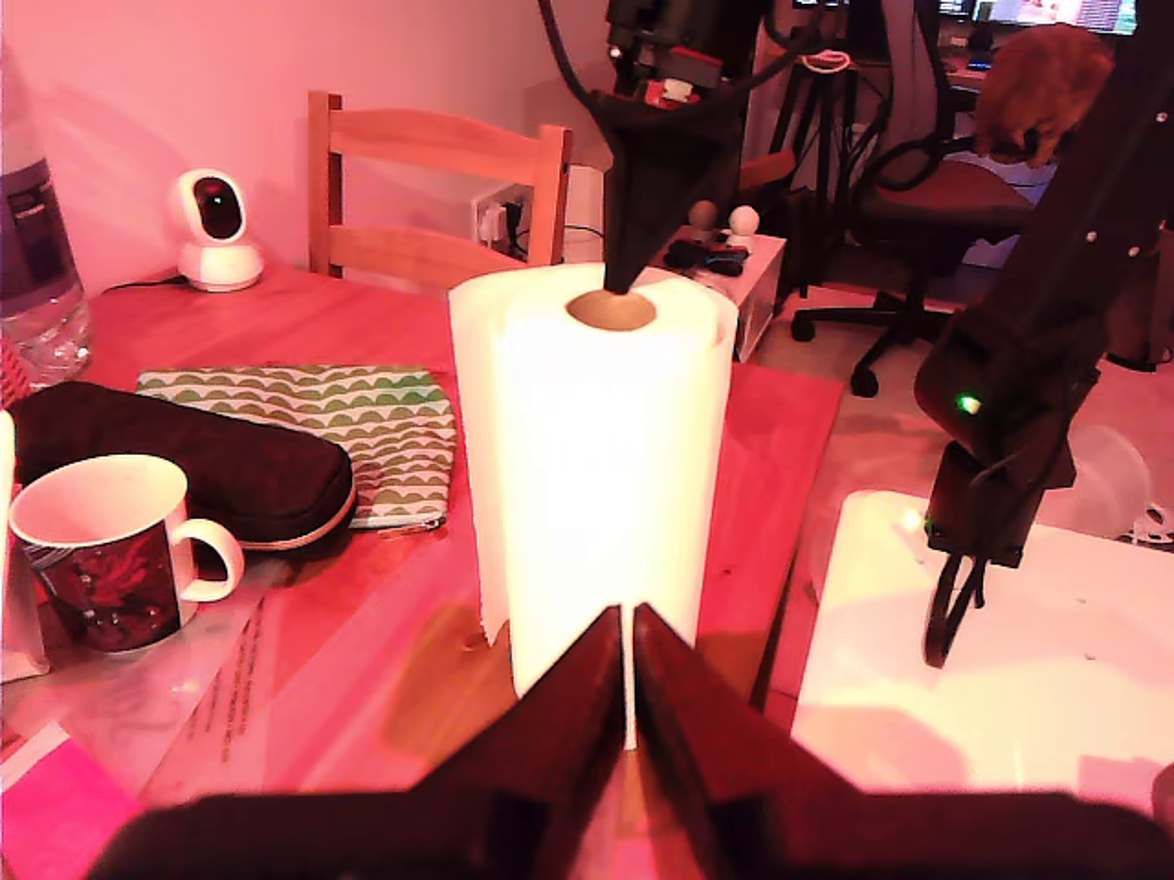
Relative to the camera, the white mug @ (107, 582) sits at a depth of 42.1 cm.
